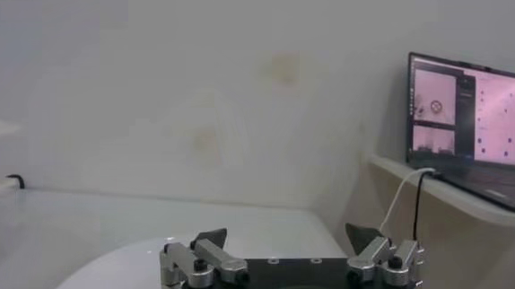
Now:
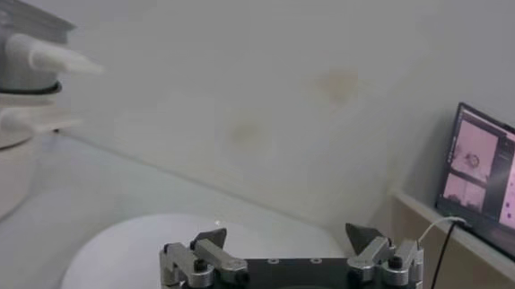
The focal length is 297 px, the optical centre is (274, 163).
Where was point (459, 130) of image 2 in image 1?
[415, 80]
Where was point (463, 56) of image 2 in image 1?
[401, 6]
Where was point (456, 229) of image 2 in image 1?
[425, 180]
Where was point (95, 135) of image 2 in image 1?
[61, 181]
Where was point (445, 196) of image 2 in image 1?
[415, 148]
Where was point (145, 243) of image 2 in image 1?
[117, 277]
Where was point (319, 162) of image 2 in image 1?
[287, 148]
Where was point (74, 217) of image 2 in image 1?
[45, 270]
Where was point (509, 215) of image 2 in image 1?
[483, 150]
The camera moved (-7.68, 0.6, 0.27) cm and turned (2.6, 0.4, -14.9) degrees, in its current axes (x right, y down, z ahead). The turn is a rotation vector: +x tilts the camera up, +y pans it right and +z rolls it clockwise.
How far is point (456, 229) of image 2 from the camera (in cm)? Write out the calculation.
Match in image 1: (425, 180)
Lens distortion: small
Corrected for the turn = (425, 180) rotated by (-2.6, -0.4, 14.9) degrees = (412, 232)
Shift in x = 412 - 456 = -44 px
Pixels from centre = 412 - 274 = 138 px
Depth = (focal length * move right - pixels from centre * move ahead) / shift = (297 * (-7.68) - 138 * 0.27) / (-44) = (-2280.96 - 37.26) / (-44) = -2318.22 / (-44) = 52.7 cm
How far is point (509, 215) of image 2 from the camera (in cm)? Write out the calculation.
Match in image 1: (483, 150)
Lens distortion: small
Corrected for the turn = (483, 150) rotated by (-2.6, -0.4, 14.9) degrees = (475, 217)
Shift in x = 475 - 509 = -34 px
Pixels from centre = 475 - 274 = 201 px
Depth = (focal length * move right - pixels from centre * move ahead) / shift = (297 * (-7.68) - 201 * 0.27) / (-34) = (-2280.96 - 54.27) / (-34) = -2335.23 / (-34) = 68.7 cm
